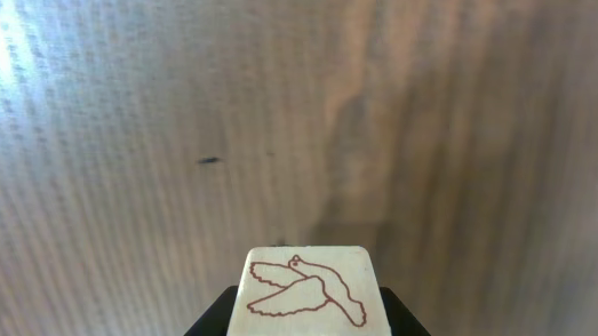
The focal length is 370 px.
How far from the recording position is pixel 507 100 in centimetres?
11.7

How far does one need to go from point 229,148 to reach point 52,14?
0.189 feet

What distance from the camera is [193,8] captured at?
101 mm

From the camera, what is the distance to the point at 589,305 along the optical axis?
153mm

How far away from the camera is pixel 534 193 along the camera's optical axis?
0.429ft

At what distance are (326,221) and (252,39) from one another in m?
0.062

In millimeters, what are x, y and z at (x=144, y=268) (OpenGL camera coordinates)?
(-53, -34, -127)

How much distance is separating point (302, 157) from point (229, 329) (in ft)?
0.201

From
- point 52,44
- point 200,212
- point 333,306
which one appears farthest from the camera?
point 200,212

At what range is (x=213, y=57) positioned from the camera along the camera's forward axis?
0.106m

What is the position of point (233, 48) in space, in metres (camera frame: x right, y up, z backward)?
(-0.018, 0.034, -0.105)

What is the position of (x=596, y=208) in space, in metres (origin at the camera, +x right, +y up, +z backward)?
(0.112, -0.015, -0.136)

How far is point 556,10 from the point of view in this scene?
0.358ft

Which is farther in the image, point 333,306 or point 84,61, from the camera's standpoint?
point 84,61

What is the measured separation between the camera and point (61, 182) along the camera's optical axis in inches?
4.49

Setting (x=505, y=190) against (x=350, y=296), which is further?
(x=505, y=190)

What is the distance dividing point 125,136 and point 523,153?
0.422 feet

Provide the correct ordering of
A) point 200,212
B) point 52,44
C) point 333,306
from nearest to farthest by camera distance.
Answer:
point 333,306 → point 52,44 → point 200,212

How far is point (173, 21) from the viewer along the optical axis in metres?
0.102

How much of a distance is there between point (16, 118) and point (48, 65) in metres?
0.019

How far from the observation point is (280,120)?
113 mm
